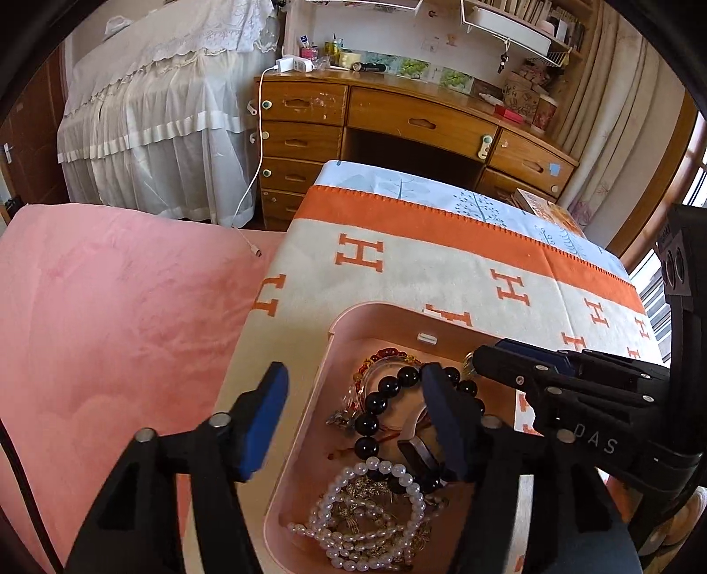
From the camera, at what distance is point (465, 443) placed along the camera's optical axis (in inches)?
2.68

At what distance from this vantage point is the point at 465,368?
7.55 inches

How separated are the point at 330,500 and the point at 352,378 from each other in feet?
0.288

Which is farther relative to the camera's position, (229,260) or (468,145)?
(468,145)

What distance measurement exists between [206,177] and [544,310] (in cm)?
112.6

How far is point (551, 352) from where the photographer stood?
13.3cm

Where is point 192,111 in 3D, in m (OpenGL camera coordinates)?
(-0.566, 0.670, -0.667)

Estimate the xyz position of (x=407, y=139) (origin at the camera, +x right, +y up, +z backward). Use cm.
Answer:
(18.5, 53.0, -77.8)

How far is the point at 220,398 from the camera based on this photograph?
173 mm

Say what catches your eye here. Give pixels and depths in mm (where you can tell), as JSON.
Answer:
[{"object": "open pink jewelry box", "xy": [340, 327], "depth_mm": 170}, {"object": "black bead bracelet", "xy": [376, 402]}, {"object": "white pearl strands", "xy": [371, 521]}]

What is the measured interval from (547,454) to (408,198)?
0.344m

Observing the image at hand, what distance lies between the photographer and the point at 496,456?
0.058m

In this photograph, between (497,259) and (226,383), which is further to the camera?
(497,259)

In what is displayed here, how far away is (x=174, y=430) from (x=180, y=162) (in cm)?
105.1

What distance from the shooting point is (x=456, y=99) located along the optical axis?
0.713 m

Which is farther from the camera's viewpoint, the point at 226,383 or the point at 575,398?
the point at 226,383

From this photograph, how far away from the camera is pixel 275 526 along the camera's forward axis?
0.113 meters

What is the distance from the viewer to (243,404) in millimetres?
84
